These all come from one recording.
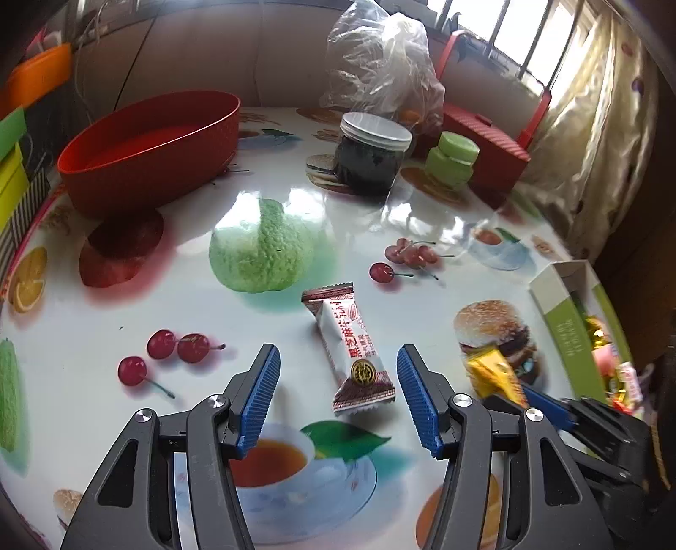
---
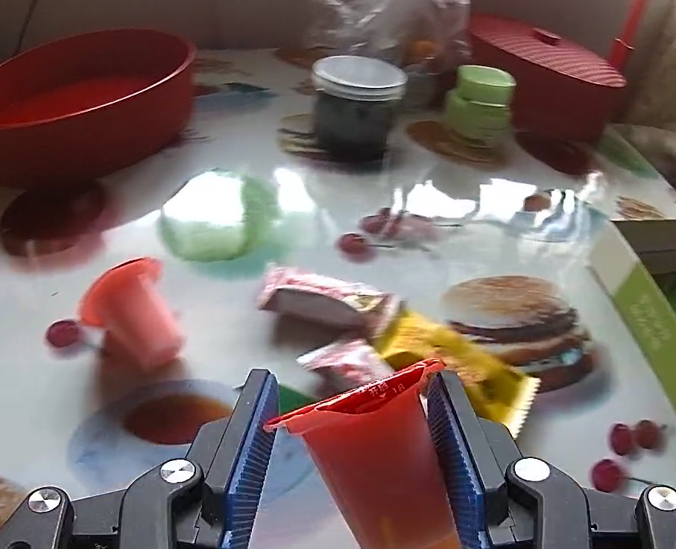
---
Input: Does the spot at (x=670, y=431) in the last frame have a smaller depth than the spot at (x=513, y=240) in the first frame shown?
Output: Yep.
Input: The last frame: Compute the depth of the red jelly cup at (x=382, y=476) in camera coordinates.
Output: ~3.7 inches.
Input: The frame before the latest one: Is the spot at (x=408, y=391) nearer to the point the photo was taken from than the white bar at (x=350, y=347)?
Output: Yep.
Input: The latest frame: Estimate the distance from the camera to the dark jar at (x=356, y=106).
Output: ~12.9 inches.
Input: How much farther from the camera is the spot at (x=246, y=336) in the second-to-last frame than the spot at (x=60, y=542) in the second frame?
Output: 3.1 inches.
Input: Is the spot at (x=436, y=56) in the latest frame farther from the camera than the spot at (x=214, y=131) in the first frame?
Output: Yep.
